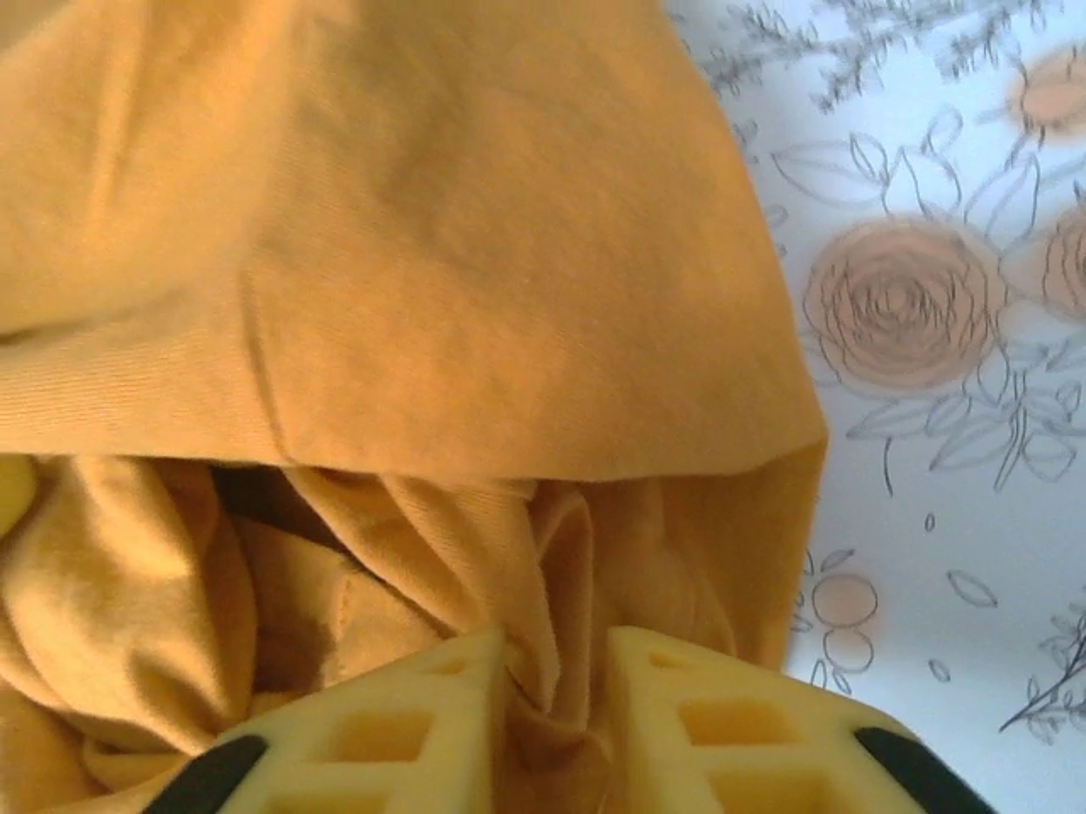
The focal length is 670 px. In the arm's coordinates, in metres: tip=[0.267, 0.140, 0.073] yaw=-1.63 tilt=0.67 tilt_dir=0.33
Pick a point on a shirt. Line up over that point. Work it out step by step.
Shirt: pixel (425, 253)
Going straight down, the gripper lands at: (586, 637)
Error right in the image ~ -0.019 m
Error up in the image ~ 0.061 m
Image right, in the arm's axes = (cos(yaw), sin(yaw)) = (cos(-1.63), sin(-1.63)) = (-0.059, -0.998)
Image up, in the arm's axes = (-sin(yaw), cos(yaw)) = (0.998, -0.059)
Move = error right * image right + error up * image up = -0.019 * (-0.059, -0.998) + 0.061 * (0.998, -0.059) = (0.062, 0.015) m
Target = tip + move = (0.267, 0.140) + (0.062, 0.015) = (0.329, 0.155) m
Length of the move = sqrt(0.062**2 + 0.015**2) = 0.064 m
Already lined up (within 0.02 m)? 0.064 >= 0.02, so no
